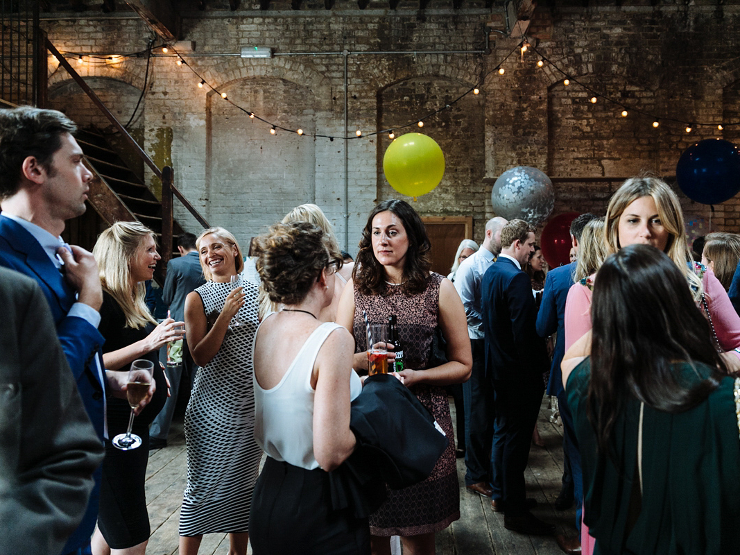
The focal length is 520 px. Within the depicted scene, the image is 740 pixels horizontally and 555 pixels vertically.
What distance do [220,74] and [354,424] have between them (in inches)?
317

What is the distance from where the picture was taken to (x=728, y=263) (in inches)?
129

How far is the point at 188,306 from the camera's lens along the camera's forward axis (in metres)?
2.31

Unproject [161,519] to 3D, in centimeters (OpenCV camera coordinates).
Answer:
(-120, 140, 304)

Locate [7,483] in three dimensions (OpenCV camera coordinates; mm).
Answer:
(-456, 259, 666)

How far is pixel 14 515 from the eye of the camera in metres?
0.66

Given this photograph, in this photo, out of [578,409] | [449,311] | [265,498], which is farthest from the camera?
[449,311]

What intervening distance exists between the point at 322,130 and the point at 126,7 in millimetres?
3553

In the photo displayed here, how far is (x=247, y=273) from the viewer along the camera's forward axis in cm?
400

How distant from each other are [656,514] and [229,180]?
8.04 meters

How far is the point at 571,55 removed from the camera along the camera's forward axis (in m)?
7.95

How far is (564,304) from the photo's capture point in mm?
2829

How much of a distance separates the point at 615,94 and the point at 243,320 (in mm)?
7710

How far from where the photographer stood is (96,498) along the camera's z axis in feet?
4.61

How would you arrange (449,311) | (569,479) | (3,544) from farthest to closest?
1. (569,479)
2. (449,311)
3. (3,544)

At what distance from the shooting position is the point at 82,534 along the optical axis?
4.18 ft

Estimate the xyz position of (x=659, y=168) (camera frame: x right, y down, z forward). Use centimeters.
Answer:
(444, -167, 794)

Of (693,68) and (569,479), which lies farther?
(693,68)

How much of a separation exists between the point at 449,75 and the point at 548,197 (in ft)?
9.05

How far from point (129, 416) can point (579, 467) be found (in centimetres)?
209

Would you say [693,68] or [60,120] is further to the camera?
[693,68]

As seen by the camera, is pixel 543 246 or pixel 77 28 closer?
pixel 543 246

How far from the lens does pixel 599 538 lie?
112cm
